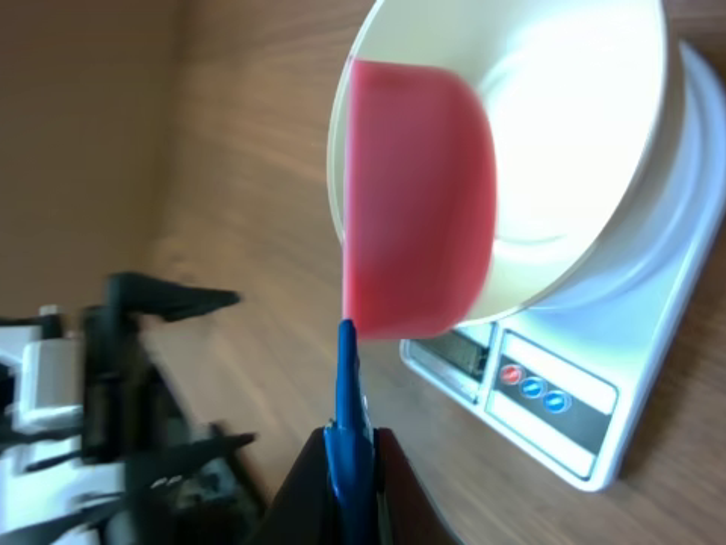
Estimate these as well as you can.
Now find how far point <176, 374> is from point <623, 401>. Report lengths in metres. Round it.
Looks like 0.73 metres.
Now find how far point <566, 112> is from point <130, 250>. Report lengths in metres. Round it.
Looks like 0.85 metres.
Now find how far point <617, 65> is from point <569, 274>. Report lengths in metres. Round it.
Looks like 0.11 metres.
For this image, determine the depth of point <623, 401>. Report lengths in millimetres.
223 millimetres or so.
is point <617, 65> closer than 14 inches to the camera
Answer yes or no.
yes
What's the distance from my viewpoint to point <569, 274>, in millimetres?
Around 159 millimetres.
